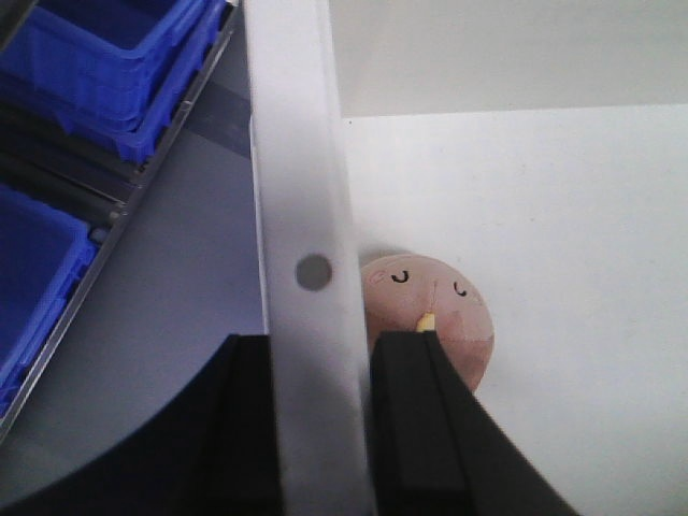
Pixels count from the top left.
* **point-to-point distance the surface at <328, 343>–the surface at <60, 28>:** 0.651 m
* **extra depth of the bun toy located at <435, 306> over the surface at <160, 498>:** 0.209 m
* **distance from camera to the surface at <328, 343>:** 0.087 m
* **depth to the surface at <130, 476>:** 0.068 m
